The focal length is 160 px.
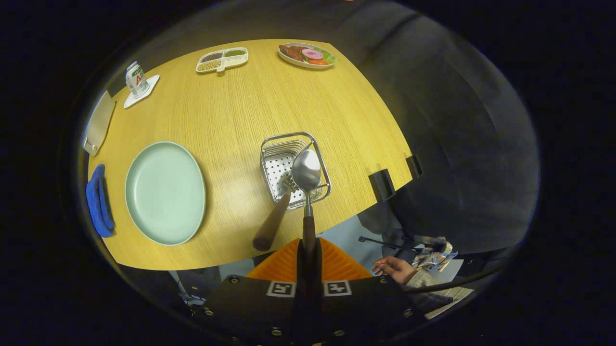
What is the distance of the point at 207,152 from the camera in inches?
9.56

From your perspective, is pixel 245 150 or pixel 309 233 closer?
pixel 309 233

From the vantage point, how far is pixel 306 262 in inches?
3.95

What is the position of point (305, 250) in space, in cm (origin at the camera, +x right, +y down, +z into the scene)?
(-0.6, 7.1, 11.3)

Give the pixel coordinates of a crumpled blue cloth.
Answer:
[98,201]

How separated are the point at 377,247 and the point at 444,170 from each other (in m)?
0.952

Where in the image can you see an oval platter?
(306, 55)

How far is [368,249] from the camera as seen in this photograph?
107.9 centimetres

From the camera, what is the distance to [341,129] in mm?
367

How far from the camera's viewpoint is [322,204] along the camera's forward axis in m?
0.302

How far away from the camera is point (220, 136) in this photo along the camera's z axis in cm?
25.9

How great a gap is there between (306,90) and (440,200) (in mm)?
803

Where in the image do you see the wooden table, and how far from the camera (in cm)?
(230, 111), 27.7 cm

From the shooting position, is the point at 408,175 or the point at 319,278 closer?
the point at 319,278

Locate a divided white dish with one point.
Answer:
(222, 59)

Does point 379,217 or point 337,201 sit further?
point 379,217

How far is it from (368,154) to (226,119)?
0.351 m

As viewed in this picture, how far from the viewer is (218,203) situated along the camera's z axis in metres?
0.232

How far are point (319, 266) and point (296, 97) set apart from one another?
39.6 centimetres

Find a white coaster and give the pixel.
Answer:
[133,100]

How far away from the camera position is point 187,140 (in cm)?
22.9

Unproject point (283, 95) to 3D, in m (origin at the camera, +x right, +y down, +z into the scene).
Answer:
(-0.073, -0.228, 0.333)
